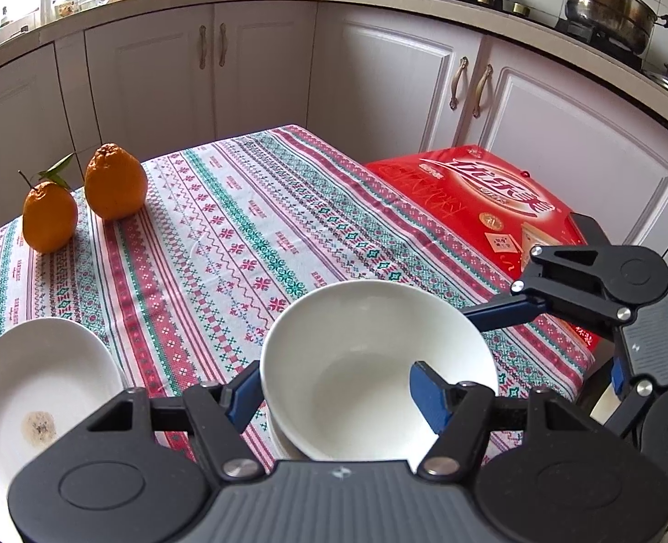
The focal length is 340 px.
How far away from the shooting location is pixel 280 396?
14.4 centimetres

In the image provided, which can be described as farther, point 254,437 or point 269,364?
point 254,437

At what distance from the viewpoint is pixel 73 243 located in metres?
0.319

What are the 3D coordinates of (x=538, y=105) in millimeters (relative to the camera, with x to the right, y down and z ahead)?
(441, -367, 582)

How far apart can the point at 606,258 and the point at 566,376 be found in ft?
0.606

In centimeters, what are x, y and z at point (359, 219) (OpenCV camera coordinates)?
(3.0, -6.1, 39.4)

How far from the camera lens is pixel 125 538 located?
0.103 feet

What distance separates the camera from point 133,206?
0.346 meters

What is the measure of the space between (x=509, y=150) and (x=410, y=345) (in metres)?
0.707

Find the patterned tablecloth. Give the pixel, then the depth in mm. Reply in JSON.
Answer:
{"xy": [254, 236], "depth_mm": 356}

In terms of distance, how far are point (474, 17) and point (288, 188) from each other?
1.932ft

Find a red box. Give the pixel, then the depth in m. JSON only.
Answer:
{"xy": [492, 208], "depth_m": 0.475}

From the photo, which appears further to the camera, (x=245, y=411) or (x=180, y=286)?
(x=180, y=286)

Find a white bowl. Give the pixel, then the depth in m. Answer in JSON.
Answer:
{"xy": [373, 368], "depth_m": 0.183}

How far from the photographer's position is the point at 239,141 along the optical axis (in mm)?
509

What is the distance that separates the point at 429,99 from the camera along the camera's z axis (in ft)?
2.580

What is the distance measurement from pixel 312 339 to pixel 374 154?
3.185 ft

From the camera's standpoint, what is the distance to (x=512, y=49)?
21.87 inches

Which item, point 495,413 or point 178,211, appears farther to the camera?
point 178,211

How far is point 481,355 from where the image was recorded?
156 millimetres
